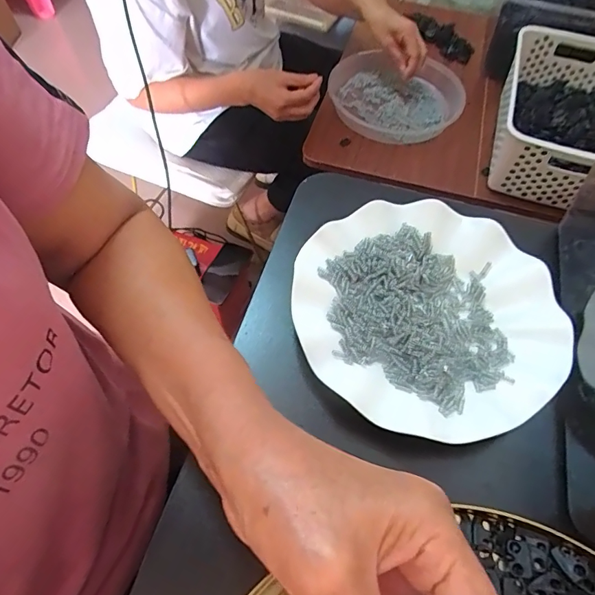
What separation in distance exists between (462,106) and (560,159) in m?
0.279

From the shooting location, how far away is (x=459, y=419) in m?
0.269

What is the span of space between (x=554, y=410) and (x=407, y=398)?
9.0 centimetres

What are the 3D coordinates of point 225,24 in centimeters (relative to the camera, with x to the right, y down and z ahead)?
(-12.8, -48.2, 77.0)

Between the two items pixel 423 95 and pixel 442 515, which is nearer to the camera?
pixel 442 515

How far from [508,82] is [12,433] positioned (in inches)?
34.56

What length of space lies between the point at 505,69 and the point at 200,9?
22.06 inches

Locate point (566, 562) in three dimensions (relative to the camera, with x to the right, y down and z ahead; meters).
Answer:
(0.147, 0.145, 0.238)

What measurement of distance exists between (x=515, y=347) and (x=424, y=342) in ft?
0.217

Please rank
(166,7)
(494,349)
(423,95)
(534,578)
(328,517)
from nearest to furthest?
(328,517)
(534,578)
(494,349)
(166,7)
(423,95)

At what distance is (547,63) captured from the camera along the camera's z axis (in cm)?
79.3

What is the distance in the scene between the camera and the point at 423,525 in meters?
0.160

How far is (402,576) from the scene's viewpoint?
173 mm

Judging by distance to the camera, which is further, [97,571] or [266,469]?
[97,571]

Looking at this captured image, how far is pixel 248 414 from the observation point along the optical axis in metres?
0.193

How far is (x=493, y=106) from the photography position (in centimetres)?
84.0

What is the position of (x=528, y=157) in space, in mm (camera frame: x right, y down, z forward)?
(328, -199, 620)

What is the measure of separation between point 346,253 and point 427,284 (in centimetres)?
6.4

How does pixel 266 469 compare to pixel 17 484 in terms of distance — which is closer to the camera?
pixel 266 469

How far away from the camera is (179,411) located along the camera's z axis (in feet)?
0.756

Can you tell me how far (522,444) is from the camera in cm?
27.1

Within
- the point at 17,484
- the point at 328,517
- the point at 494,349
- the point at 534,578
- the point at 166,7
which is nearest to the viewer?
the point at 328,517

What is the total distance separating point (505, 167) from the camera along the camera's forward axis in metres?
0.656
